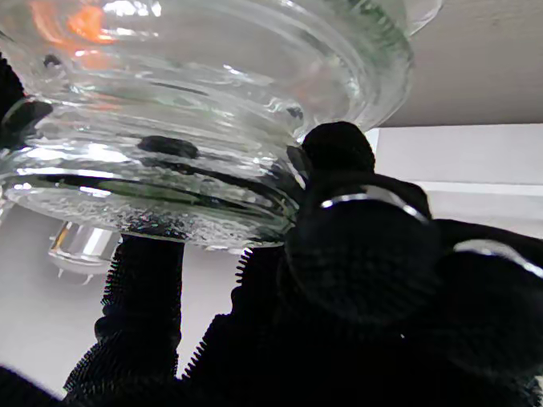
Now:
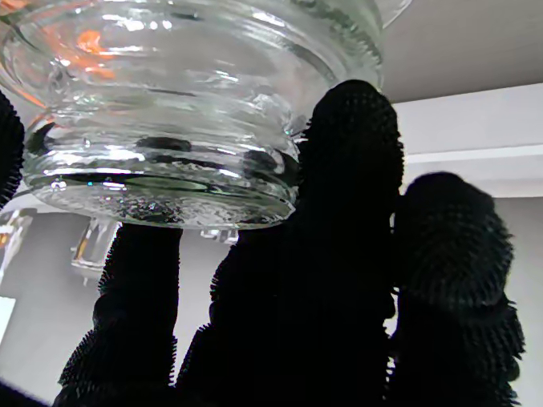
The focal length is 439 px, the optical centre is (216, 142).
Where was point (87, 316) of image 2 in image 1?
[57, 309]
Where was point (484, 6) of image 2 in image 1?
[497, 38]
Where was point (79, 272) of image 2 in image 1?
[55, 263]
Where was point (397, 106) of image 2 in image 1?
[396, 130]
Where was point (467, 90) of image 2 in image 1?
[469, 121]
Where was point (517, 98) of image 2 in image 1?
[519, 135]
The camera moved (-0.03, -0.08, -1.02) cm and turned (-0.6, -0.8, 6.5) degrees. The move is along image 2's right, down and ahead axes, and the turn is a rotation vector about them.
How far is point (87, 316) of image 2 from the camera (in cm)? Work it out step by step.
Match in image 1: (57, 309)
Lens distortion: small
Without the rotation = (57, 309) rotated by (0.6, 0.8, -6.5) degrees = (84, 319)
Shift in x = 84 - 87 = -3 px, too small to triangulate
Depth by eye ≈ 49.5 cm
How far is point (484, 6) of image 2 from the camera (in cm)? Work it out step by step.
Match in image 1: (497, 38)
Lens distortion: small
Without the rotation = (497, 38) rotated by (0.6, 0.8, -6.5) degrees = (492, 0)
Shift in x = 492 - 484 = 8 px, too small to triangulate
Depth by eye ≈ 29.1 cm
